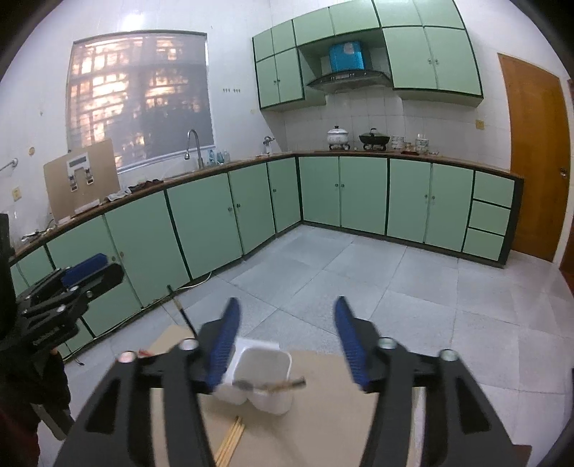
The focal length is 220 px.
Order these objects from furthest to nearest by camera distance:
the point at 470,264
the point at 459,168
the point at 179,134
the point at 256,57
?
the point at 256,57 → the point at 179,134 → the point at 470,264 → the point at 459,168

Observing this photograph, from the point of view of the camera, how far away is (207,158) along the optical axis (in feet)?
6.29

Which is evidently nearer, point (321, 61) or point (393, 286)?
point (393, 286)

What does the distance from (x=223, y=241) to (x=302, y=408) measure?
1.46 m

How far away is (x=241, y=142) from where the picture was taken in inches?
86.35

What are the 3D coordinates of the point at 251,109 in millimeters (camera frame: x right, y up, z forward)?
(-409, 1554, 2169)

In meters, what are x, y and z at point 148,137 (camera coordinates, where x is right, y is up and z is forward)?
(-1.171, 0.906, 1.429)

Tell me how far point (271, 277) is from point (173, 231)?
0.76 metres

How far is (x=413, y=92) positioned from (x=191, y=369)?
211.0cm

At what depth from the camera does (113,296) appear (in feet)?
3.39

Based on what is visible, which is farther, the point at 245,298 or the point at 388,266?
the point at 388,266

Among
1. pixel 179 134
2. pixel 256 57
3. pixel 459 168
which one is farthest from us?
pixel 256 57

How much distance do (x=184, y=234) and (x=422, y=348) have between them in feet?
5.15

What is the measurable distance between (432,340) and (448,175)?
1194mm

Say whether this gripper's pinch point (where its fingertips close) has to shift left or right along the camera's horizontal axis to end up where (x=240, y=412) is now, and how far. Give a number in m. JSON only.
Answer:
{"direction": "left", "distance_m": 0.081}

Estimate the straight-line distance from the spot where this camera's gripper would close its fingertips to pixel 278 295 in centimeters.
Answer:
128.7

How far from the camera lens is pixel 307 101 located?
1.99 m

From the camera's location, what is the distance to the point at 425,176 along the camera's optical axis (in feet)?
4.63

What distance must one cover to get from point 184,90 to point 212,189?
1.14 m

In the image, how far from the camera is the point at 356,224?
2025 mm

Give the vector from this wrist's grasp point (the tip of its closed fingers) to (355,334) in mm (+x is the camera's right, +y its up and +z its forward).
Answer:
(29, -4, -40)

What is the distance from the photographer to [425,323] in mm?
979

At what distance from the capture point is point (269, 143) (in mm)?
2392

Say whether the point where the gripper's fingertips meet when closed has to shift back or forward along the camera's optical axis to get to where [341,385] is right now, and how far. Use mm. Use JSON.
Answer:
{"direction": "forward", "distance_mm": 195}

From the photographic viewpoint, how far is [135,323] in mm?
1147

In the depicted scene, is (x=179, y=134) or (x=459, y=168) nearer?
(x=459, y=168)

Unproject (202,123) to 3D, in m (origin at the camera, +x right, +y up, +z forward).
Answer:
(-0.819, 1.171, 1.785)
